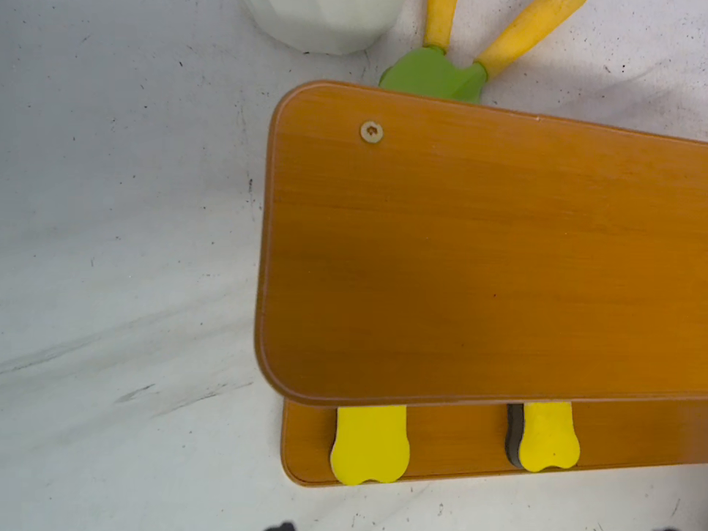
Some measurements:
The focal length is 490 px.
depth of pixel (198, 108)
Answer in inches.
12.7 inches.
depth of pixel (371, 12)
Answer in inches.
11.4 inches.
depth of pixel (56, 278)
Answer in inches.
11.6 inches.
